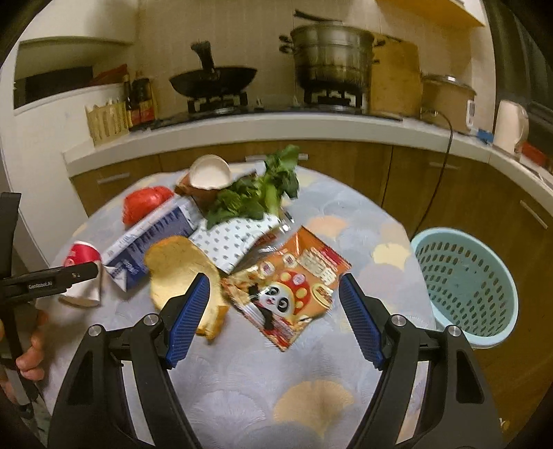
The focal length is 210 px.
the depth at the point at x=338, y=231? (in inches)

10.3 in

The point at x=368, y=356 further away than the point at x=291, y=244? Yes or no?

no

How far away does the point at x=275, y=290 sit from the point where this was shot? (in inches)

7.5 in

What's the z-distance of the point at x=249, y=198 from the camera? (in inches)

8.4 in

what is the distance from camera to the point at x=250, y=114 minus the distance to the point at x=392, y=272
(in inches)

10.9 in

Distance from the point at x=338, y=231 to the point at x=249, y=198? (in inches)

4.8 in

